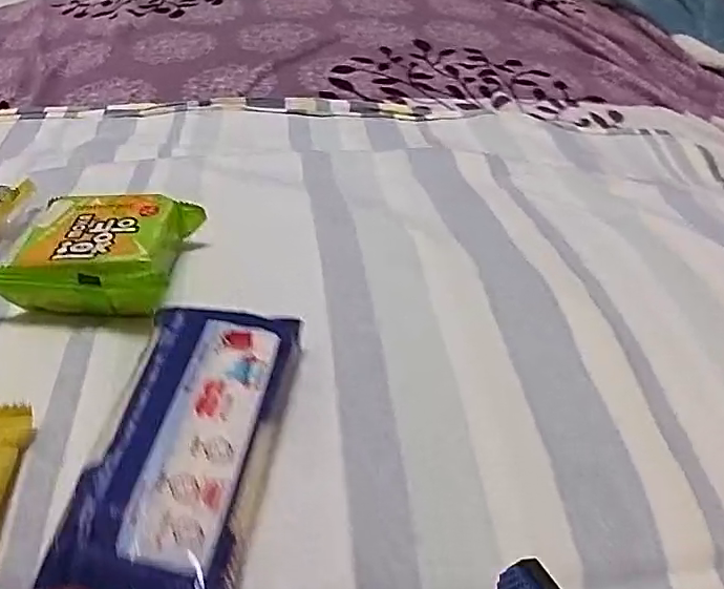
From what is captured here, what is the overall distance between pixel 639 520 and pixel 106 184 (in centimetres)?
30.8

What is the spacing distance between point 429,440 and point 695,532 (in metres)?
0.093

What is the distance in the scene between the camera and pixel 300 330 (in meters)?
0.216

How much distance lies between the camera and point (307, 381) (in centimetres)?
21.5

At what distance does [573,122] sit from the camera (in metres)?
0.612

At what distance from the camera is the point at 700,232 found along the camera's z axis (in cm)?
34.4

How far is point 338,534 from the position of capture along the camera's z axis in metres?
0.169

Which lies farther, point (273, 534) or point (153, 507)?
point (273, 534)

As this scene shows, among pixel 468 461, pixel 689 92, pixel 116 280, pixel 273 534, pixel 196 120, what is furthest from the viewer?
pixel 689 92

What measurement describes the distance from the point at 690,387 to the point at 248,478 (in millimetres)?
173

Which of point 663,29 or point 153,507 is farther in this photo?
point 663,29

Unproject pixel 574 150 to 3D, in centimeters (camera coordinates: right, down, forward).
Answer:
(19.0, -12.9, 54.1)

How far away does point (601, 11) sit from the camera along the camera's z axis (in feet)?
3.077

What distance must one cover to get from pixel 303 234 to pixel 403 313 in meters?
0.071

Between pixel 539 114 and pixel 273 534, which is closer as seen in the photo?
pixel 273 534

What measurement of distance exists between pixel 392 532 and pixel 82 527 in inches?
3.30

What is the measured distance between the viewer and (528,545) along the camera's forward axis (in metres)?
0.170

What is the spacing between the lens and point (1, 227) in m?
0.275

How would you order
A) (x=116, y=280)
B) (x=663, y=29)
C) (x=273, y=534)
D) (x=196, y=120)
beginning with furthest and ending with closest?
(x=663, y=29) > (x=196, y=120) > (x=116, y=280) > (x=273, y=534)

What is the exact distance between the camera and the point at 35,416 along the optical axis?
192 mm

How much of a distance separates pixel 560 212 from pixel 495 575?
0.226 metres

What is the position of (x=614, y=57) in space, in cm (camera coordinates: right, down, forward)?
(34.1, -31.6, 76.9)

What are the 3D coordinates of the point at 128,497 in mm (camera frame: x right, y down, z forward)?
(-58, 50, 148)
